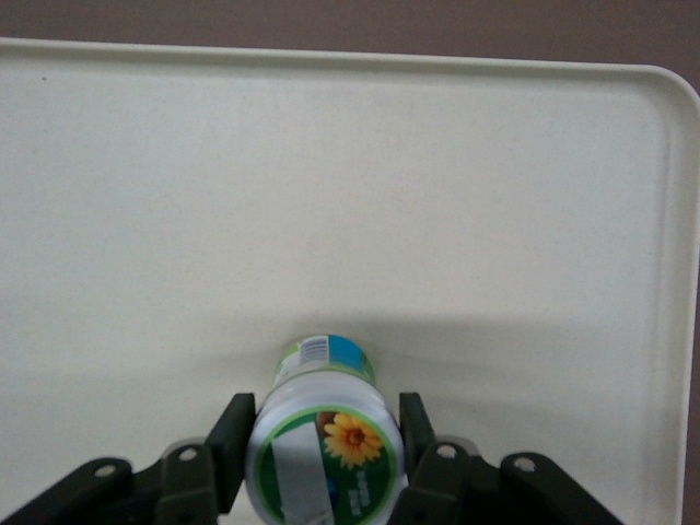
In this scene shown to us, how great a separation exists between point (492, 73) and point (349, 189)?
9.4 centimetres

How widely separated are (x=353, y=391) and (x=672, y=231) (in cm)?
19.8

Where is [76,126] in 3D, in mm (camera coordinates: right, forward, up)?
(-140, 209, 68)

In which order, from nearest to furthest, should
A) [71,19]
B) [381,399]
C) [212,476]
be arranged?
[212,476] < [381,399] < [71,19]

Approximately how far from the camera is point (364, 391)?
139 mm

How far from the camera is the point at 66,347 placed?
215 millimetres

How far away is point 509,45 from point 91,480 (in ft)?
0.805

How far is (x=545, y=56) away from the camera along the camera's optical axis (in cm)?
21.7

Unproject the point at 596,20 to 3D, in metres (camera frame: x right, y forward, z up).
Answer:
(0.125, 0.217, 0.126)

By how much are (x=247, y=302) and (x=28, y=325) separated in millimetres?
112

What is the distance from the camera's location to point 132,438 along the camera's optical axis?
0.219m

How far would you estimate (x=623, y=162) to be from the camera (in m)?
0.220

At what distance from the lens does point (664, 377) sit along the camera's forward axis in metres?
0.226

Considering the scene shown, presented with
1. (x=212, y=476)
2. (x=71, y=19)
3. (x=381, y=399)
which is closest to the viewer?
(x=212, y=476)

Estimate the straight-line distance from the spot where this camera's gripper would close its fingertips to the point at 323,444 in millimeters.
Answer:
24

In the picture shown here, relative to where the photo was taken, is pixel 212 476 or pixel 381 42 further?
pixel 381 42

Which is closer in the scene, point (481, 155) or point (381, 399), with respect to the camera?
point (381, 399)

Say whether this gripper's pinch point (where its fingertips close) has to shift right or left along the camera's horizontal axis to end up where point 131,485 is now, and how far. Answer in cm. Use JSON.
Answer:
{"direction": "left", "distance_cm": 4.4}

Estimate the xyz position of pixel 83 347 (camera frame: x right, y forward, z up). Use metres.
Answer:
(-0.140, 0.215, -0.043)

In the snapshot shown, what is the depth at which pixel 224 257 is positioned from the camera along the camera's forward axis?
0.215 metres

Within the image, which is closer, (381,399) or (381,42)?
(381,399)

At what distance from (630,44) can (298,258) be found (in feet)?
0.677

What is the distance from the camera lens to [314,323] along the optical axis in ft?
0.719

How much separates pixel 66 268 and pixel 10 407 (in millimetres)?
78

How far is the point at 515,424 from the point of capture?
8.90 inches

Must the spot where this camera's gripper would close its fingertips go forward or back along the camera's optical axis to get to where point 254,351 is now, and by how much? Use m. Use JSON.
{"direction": "forward", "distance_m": 0.064}

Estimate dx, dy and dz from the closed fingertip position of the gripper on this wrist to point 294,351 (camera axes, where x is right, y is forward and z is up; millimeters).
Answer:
(-18, 39, 12)
